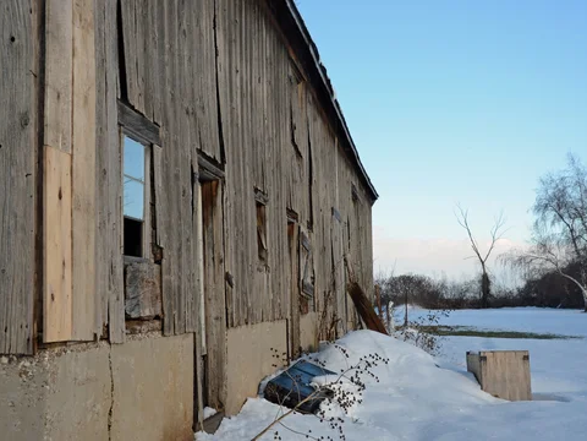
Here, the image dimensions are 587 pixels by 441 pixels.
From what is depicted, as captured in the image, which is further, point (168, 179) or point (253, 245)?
point (253, 245)

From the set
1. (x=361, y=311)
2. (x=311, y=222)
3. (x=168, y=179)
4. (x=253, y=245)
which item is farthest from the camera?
(x=361, y=311)

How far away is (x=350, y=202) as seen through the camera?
59.9 ft

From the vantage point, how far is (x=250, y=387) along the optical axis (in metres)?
7.30

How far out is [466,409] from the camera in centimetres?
807

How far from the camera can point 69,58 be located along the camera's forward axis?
3646 mm

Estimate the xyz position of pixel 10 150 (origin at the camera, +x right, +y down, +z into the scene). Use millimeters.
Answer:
(-1501, -373, 3414)

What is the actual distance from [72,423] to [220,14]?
4870 mm

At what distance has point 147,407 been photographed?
455 cm

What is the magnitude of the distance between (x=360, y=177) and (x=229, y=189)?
14.6 m

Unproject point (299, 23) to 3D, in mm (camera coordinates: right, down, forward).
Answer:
(85, -2998, 9750)

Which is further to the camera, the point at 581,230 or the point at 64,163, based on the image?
the point at 581,230

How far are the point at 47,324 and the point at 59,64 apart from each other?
56.2 inches

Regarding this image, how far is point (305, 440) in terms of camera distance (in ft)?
19.8

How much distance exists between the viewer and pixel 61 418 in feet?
11.2

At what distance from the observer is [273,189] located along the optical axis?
9031mm

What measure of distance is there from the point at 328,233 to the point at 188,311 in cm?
849

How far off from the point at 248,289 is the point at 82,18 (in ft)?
13.7

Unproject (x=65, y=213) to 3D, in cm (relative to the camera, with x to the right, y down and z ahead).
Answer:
(-125, -4, 353)

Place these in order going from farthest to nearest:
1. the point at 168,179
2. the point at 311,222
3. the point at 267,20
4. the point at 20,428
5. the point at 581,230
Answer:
the point at 581,230 > the point at 311,222 > the point at 267,20 > the point at 168,179 > the point at 20,428

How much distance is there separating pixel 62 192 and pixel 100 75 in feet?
3.01

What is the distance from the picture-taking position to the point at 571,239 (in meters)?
42.5

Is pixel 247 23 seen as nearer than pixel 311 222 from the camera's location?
Yes
